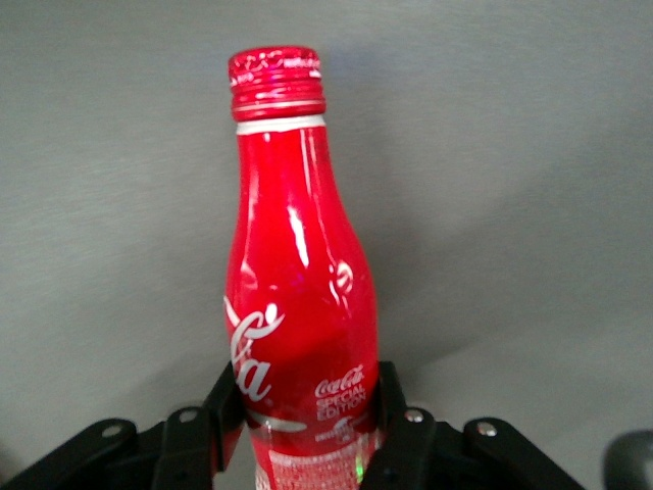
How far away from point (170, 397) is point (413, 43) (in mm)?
177

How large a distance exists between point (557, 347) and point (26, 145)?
0.229 meters

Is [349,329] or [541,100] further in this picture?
[541,100]

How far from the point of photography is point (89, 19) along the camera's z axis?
0.457ft

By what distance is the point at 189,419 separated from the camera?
10.5 centimetres

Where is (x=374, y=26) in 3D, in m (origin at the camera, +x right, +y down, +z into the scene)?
(0.015, -0.077, 0.137)

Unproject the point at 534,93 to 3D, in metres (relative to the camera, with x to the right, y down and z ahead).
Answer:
(0.073, -0.055, 0.141)

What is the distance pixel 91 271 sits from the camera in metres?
0.162

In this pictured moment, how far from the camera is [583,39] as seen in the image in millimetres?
136

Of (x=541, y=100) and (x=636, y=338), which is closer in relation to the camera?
(x=541, y=100)

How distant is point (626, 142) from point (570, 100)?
2.7 centimetres

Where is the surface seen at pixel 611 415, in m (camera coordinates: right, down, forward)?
(0.124, 0.075, 0.172)

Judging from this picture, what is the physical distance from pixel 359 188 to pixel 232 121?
0.054m

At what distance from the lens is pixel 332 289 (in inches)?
4.45

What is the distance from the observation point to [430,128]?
0.145 m

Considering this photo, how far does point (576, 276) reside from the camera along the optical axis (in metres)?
0.157

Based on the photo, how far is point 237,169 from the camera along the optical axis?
0.496ft

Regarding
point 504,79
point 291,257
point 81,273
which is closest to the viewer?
point 291,257

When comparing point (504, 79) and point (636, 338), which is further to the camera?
point (636, 338)

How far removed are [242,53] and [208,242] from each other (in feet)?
0.254

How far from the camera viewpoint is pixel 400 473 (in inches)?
3.00

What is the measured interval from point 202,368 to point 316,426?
74 millimetres

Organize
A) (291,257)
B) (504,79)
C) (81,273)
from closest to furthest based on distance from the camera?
(291,257)
(504,79)
(81,273)
